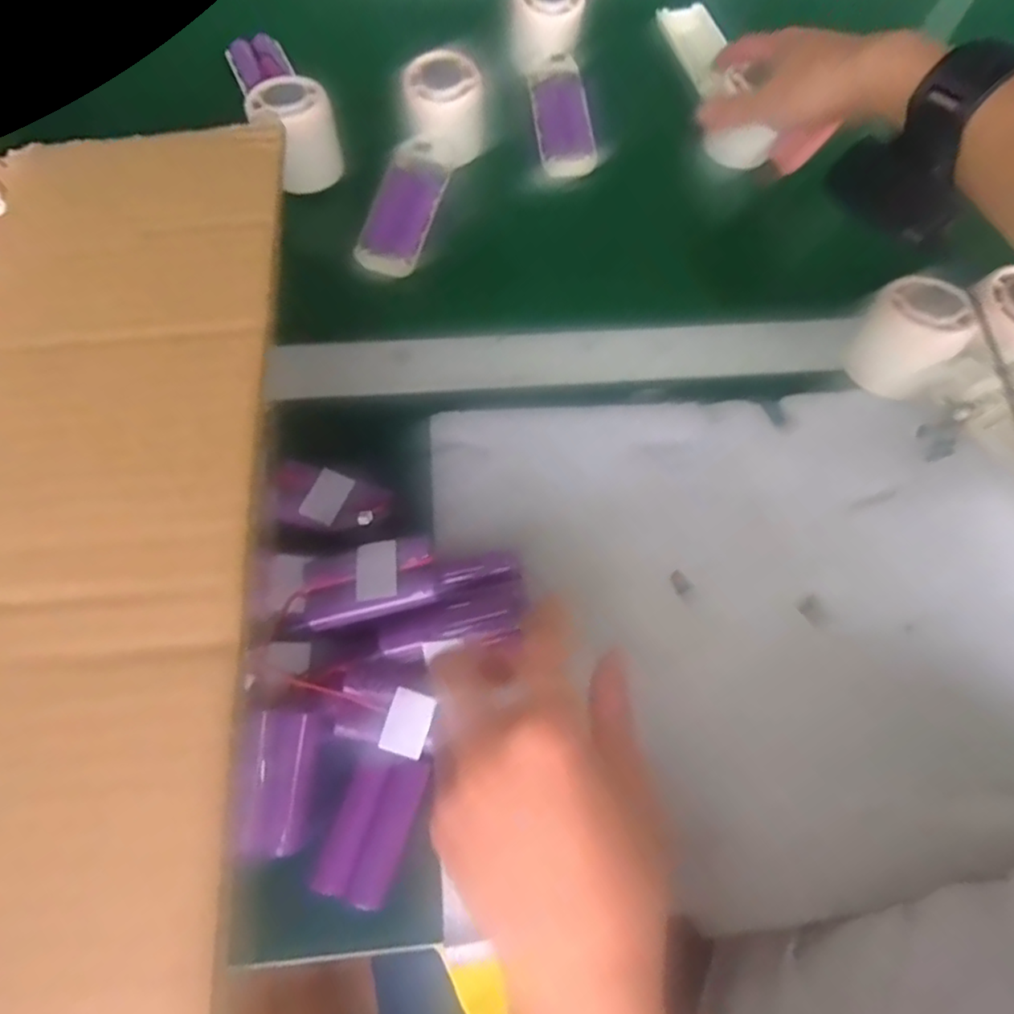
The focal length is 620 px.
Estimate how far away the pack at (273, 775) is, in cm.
29.3
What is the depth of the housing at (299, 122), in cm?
45.9
